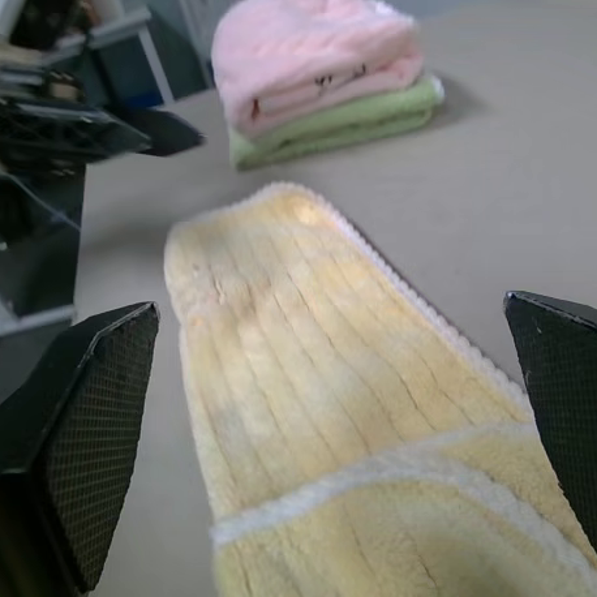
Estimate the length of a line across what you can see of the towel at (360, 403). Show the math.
Actual span ~ 13.1 cm
Edges: (193, 431), (507, 380)
Apparent span = sqrt((507 - 193)**2 + (431 - 380)**2) = 318 px
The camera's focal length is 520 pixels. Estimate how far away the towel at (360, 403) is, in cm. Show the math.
Distance = focal length * actual span / apparent span = 520 * 13.1 / 318 = 21.4 cm
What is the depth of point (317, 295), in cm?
26.5
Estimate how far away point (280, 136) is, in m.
0.421
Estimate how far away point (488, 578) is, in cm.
14.6
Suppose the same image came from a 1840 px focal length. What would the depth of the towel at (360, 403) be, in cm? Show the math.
Distance = focal length * actual span / apparent span = 1840 * 13.1 / 318 = 75.8 cm
